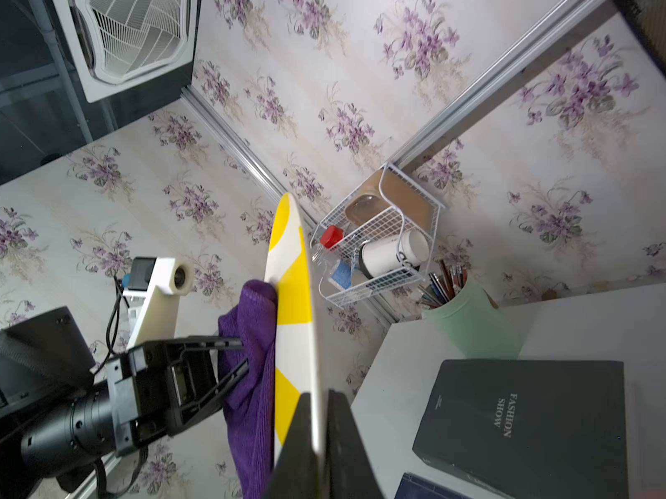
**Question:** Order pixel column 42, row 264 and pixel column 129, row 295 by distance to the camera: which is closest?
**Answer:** Pixel column 129, row 295

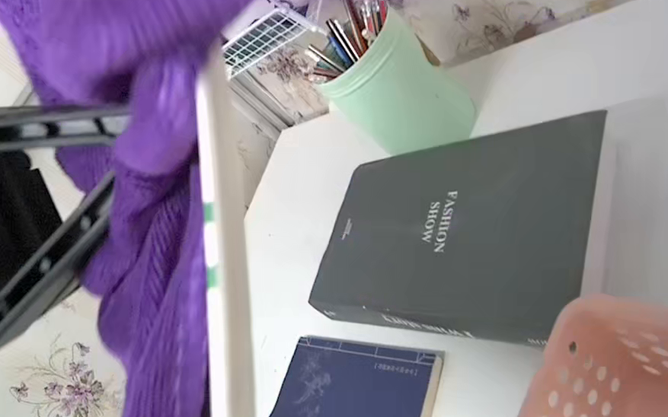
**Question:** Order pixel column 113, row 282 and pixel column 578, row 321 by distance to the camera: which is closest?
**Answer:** Pixel column 113, row 282

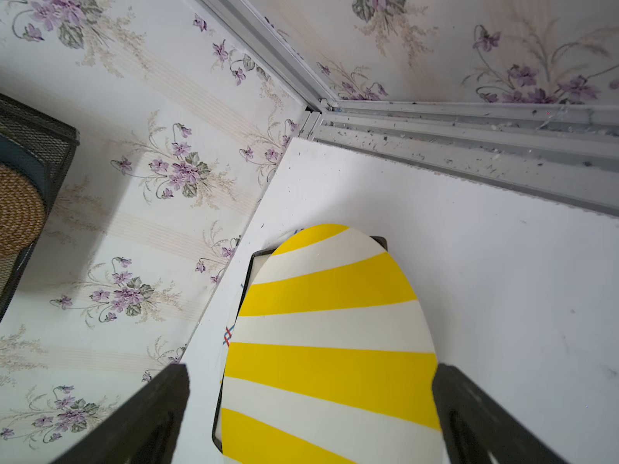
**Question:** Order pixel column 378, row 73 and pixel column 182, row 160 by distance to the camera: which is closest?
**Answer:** Pixel column 378, row 73

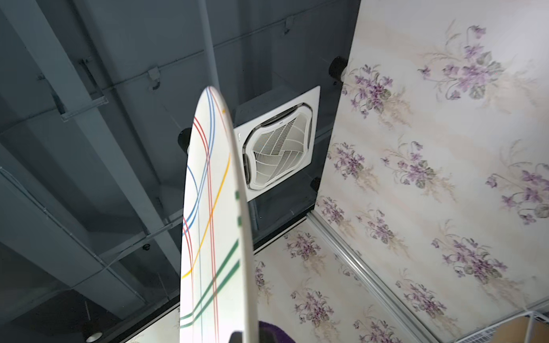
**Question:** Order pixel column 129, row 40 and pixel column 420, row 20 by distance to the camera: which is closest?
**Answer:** Pixel column 420, row 20

